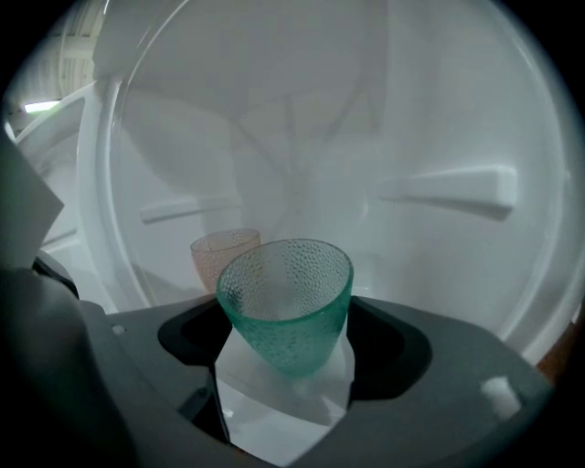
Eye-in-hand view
Where along the depth axis is point 400,236, counting from the camera? -> Point 400,236 is at a depth of 14.3 centimetres.
Is the pink cup at 218,256 or point 292,131 the nearer one? -> Of the pink cup at 218,256 and point 292,131, nearest the camera position is the pink cup at 218,256.
What's the camera depth reading for point 207,157? -> From the viewpoint of this photo, point 207,157 is 16.4 centimetres away.
In this image, is point 414,262 over 24 centimetres away from the camera? -> no
